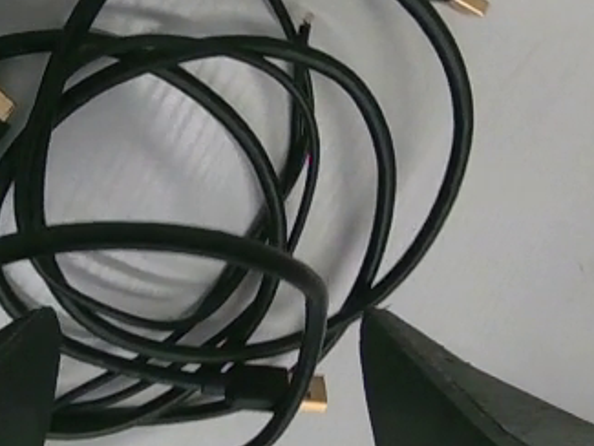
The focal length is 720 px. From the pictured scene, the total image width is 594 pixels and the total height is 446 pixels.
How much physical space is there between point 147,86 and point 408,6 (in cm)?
7.5

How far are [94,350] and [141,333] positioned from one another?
16 mm

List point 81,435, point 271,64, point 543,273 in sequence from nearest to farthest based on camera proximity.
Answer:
point 271,64 → point 81,435 → point 543,273

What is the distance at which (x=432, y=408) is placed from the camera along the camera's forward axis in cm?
10.0

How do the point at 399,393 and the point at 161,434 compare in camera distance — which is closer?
the point at 399,393

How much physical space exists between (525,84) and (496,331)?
0.329 feet

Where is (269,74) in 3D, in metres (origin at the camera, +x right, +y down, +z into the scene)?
(-0.008, -0.040, 0.196)

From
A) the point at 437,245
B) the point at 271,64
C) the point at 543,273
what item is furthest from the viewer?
the point at 543,273

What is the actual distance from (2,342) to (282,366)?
144 millimetres

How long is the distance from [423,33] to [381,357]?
12.9 cm

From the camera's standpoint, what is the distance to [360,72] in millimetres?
221

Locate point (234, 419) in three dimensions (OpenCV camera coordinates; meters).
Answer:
(-0.023, 0.071, 0.255)

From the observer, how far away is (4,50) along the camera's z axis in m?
0.168

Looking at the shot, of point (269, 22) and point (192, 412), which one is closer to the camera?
point (269, 22)

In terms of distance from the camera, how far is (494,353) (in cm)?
30.2

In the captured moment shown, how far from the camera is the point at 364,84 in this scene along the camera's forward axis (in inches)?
8.12

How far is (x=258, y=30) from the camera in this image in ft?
0.661

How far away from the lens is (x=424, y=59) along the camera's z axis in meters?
0.230

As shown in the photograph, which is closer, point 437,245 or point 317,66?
point 317,66

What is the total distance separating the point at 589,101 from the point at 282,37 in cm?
12.5

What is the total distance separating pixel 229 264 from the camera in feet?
0.729

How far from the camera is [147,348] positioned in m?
0.211

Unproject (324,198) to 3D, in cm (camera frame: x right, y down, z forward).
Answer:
(0.8, -0.8, 23.4)
